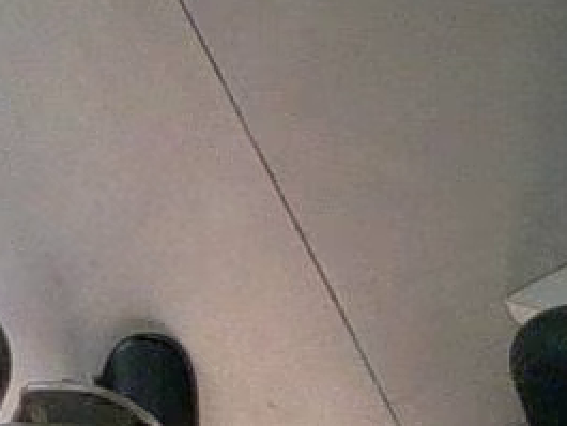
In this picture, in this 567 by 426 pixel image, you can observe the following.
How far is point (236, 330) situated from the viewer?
1.930ft

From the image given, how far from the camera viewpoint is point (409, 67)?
1.935ft

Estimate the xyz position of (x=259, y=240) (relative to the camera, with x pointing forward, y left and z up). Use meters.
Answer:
(0.587, 0.017, -0.019)

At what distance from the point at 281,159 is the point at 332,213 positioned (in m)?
0.050

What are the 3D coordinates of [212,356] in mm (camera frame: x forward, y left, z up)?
(588, 49, -98)

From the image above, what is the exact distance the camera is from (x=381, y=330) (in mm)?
593

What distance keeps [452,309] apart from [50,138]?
0.964ft

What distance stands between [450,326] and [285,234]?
0.413 ft

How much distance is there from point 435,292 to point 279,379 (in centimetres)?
12.0

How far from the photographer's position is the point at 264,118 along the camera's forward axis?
584mm

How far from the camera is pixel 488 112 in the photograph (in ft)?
1.947

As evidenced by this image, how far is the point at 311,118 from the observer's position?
0.586 metres

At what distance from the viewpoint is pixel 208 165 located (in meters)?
0.583

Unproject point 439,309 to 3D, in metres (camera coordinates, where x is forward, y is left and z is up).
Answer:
(0.594, -0.103, -0.065)

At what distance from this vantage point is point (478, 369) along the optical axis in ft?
1.950

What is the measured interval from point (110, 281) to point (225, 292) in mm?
79

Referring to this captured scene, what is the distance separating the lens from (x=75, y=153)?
0.578 metres

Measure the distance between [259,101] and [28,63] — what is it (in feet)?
0.519
